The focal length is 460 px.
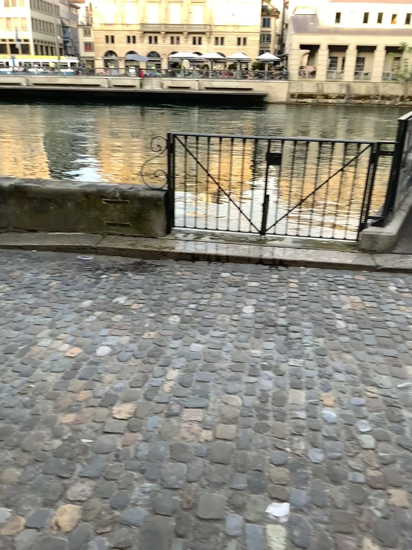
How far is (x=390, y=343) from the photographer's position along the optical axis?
2.94 metres

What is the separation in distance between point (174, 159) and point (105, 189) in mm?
780

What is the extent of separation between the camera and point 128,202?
4.77 m

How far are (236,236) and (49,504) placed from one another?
11.3 ft

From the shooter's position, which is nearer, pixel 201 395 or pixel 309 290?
pixel 201 395

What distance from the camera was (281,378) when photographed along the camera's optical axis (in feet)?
8.41

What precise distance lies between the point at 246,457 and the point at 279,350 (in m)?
0.96

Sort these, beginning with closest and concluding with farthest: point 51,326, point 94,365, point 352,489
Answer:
1. point 352,489
2. point 94,365
3. point 51,326

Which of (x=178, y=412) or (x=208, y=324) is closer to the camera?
(x=178, y=412)

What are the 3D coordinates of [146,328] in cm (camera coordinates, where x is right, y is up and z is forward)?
(-41, -38, 311)

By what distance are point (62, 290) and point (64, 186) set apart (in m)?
1.57

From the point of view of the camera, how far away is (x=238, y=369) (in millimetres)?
2645

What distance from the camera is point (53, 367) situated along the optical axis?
2.63 metres

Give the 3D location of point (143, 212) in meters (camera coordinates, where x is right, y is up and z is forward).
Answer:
(-0.66, 0.63, 4.76)

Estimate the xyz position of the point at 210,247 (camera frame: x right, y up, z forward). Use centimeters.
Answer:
(3, 26, 461)

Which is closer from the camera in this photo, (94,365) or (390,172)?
(94,365)

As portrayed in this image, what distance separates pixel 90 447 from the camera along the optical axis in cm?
203

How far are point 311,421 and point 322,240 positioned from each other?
2812 mm

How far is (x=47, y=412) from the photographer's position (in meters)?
2.26

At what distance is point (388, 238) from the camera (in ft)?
14.7

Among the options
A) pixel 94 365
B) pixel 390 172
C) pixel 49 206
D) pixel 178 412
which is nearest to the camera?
pixel 178 412

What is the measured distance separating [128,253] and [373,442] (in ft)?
10.0

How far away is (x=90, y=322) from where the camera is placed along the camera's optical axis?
318 centimetres
